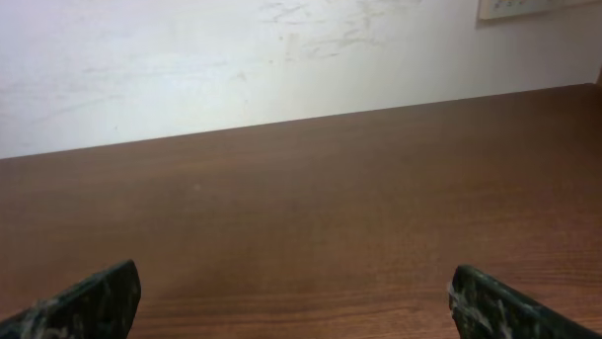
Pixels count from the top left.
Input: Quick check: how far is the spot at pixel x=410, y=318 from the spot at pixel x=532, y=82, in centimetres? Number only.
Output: 55.7
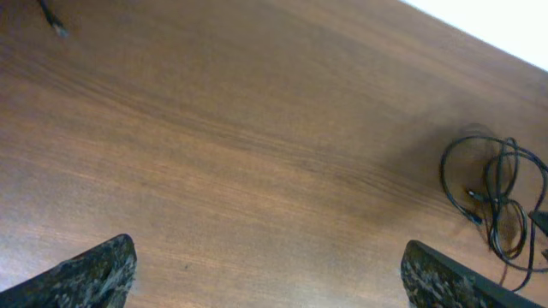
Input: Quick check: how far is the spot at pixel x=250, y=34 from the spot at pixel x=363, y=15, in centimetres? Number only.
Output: 24.4
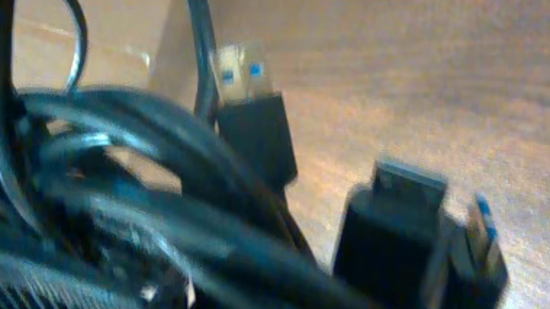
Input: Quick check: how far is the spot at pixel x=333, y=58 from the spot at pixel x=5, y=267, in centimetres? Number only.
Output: 32.4
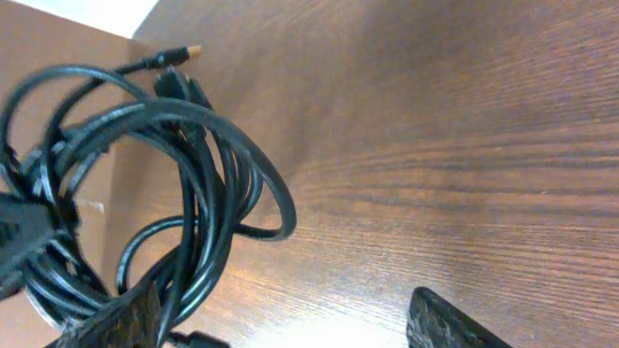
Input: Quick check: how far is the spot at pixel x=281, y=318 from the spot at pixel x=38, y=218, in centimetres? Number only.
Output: 19.2
